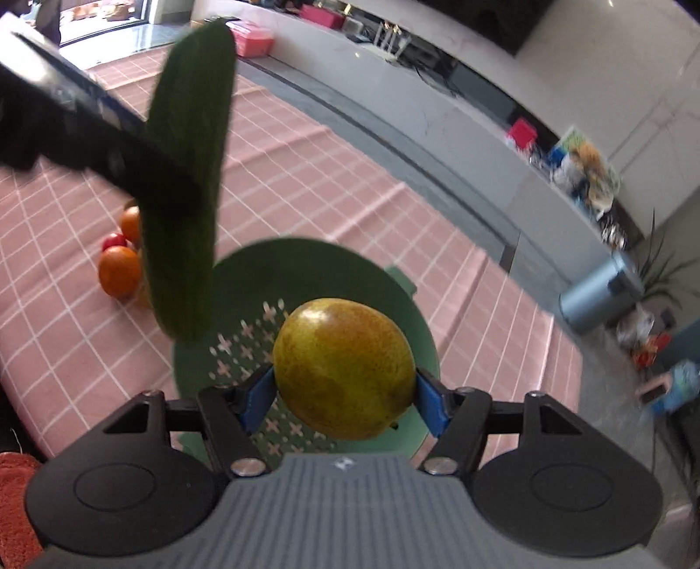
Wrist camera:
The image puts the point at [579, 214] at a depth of 125 cm.
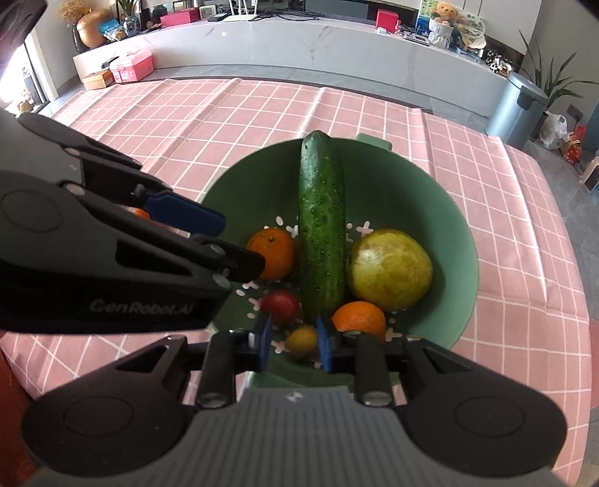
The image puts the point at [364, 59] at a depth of 124 cm.
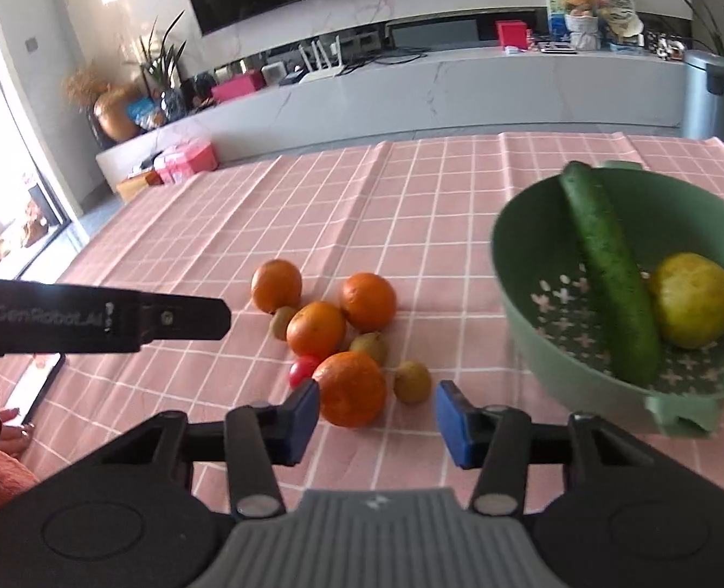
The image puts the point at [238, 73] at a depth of 188 cm.
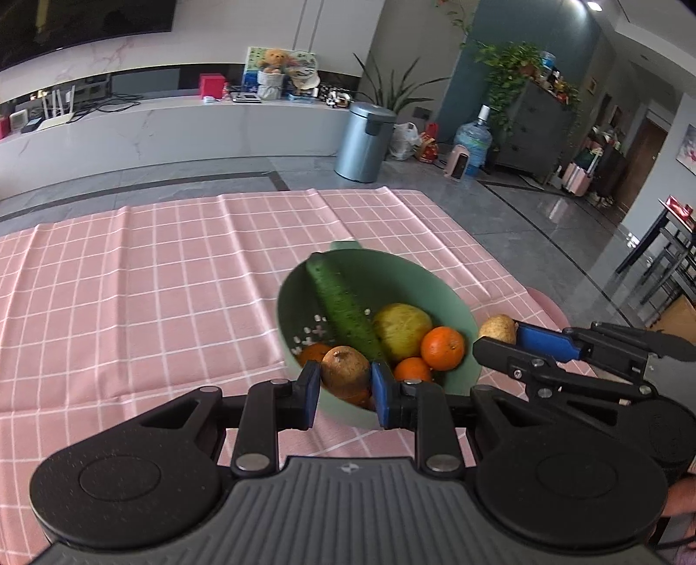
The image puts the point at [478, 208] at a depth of 184 cm.
